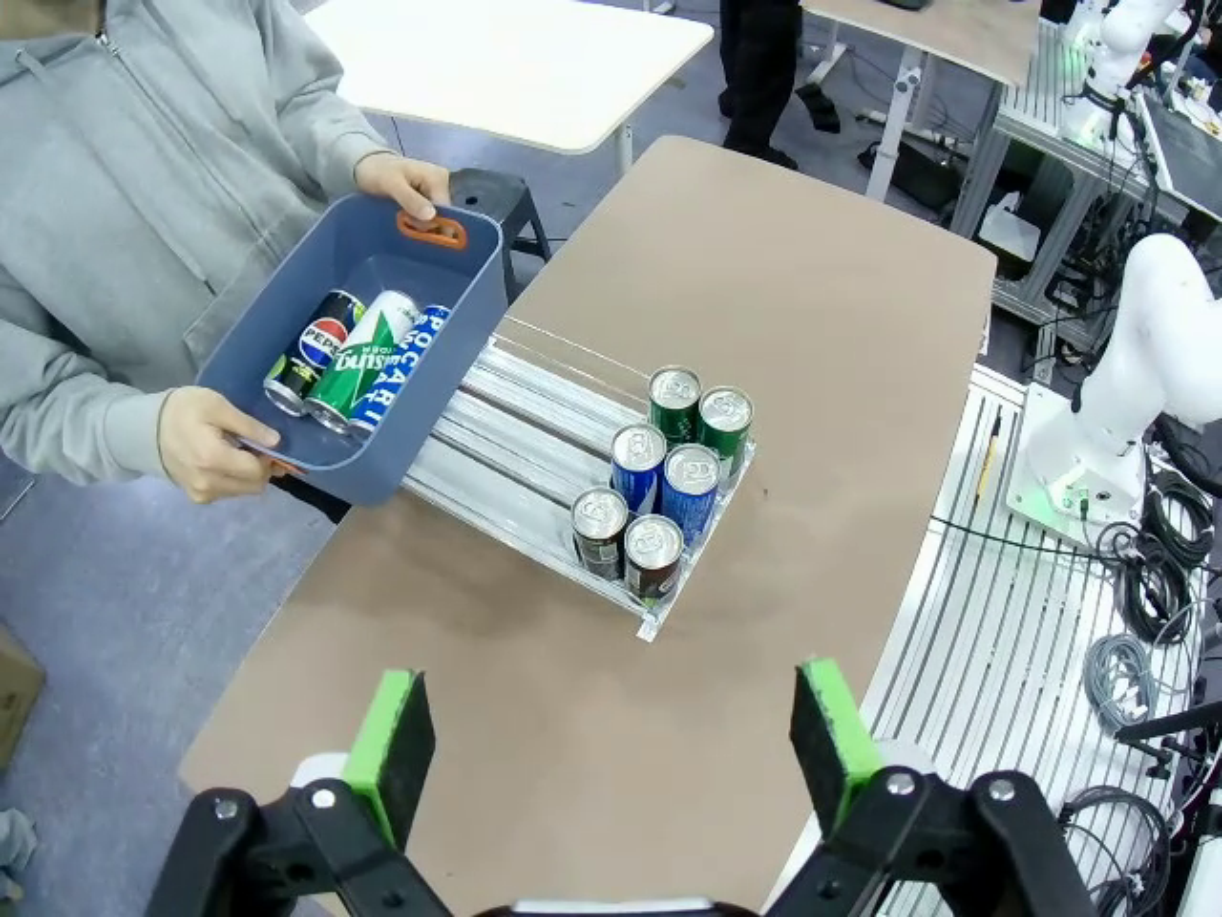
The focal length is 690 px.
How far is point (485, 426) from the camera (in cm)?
80.2
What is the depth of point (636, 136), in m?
2.511
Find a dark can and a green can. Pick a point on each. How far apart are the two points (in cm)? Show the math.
Dark can: pixel (308, 358), depth ≈ 63.3 cm
Green can: pixel (728, 411), depth ≈ 64.0 cm
Difference across the image ≈ 41.5 cm
Depth difference = 64.0 - 63.3 = 0.7 cm
Total distance = sqrt(difference across the image^2 + depth difference^2) = sqrt(41.5^2 + 0.7^2) = 41.5 cm
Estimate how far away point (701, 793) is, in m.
0.604
